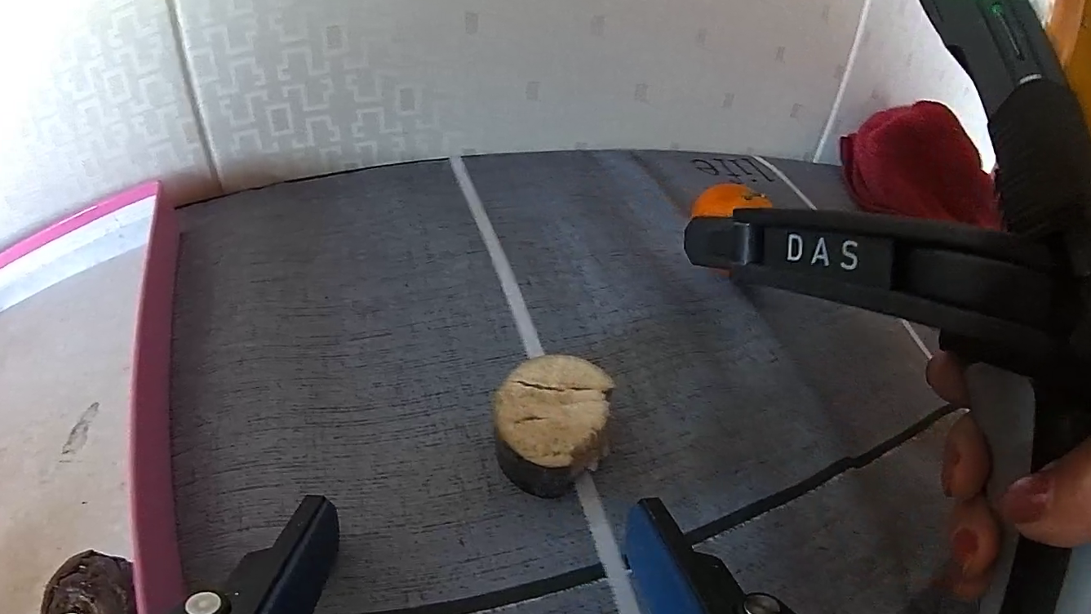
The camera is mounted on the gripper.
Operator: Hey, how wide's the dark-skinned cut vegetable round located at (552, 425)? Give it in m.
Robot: 0.029 metres
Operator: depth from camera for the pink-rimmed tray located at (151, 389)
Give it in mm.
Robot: 131 millimetres
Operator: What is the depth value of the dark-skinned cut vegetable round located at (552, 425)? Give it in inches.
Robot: 4.8 inches
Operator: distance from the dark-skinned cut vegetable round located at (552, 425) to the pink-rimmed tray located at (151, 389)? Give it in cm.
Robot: 12.0 centimetres
